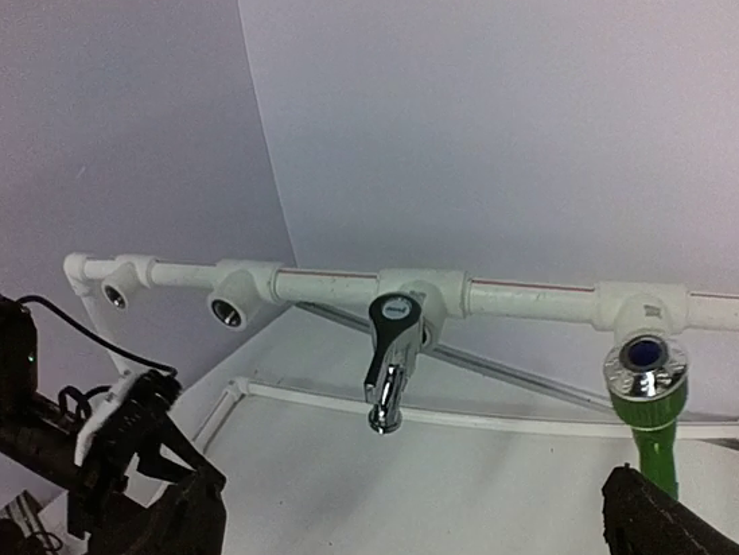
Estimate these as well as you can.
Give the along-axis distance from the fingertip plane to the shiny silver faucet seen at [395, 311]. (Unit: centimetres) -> Approx. 17.7 centimetres.
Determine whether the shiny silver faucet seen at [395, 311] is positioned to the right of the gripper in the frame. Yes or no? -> No.
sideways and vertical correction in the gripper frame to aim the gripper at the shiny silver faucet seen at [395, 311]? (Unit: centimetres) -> 1.1 centimetres left, 5.8 centimetres down.
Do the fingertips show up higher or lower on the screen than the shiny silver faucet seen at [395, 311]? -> Lower.
